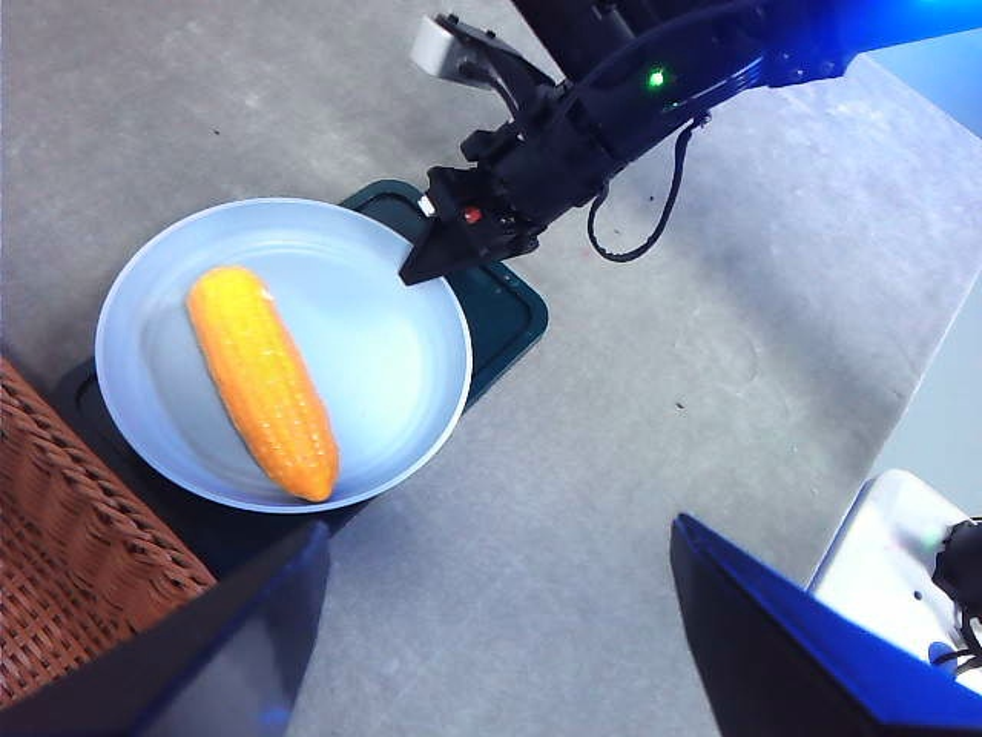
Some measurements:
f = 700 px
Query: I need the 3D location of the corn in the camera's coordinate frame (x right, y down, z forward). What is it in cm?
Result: (-13.0, 0.7, 37.6)
